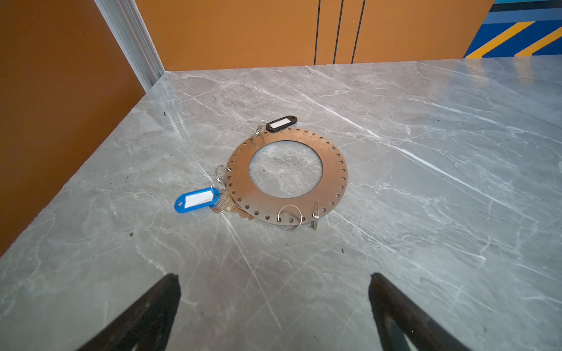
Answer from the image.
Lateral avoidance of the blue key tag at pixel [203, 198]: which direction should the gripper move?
right
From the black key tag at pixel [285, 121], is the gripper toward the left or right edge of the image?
left
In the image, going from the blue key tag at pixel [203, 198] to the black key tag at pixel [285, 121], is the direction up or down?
up
